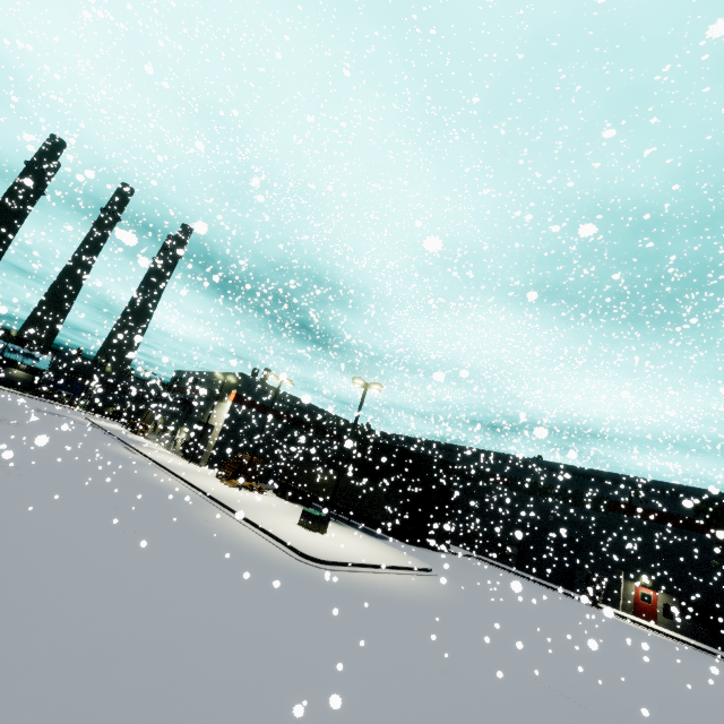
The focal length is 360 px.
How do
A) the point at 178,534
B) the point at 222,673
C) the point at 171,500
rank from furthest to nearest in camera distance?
1. the point at 171,500
2. the point at 178,534
3. the point at 222,673

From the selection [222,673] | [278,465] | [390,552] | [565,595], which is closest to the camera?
[222,673]

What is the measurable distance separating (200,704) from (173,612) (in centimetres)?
310

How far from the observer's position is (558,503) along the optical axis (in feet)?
116

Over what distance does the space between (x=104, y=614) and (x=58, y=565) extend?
2.63 meters

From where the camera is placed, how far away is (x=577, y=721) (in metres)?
9.34

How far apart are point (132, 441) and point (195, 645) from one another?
42.1 metres

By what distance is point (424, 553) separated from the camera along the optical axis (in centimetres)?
2905

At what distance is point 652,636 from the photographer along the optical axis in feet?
79.7

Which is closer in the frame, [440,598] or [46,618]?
[46,618]

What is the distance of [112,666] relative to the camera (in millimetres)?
6133

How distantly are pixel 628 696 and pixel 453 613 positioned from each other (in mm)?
6016

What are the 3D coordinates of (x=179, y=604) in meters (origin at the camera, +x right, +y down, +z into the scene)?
(-4.49, 5.96, 8.90)

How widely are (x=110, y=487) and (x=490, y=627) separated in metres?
19.1

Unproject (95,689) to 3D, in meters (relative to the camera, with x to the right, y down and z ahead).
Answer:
(-4.09, 5.03, 5.56)

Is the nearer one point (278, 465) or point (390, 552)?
point (390, 552)

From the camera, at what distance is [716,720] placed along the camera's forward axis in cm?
1255

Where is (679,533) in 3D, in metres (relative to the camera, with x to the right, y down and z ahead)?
(25.43, 13.74, 29.02)

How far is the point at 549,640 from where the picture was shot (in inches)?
602

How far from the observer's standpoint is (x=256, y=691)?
21.8 feet

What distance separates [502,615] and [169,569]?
15.4m

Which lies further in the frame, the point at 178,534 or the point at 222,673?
the point at 178,534

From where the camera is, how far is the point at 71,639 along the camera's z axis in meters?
6.49
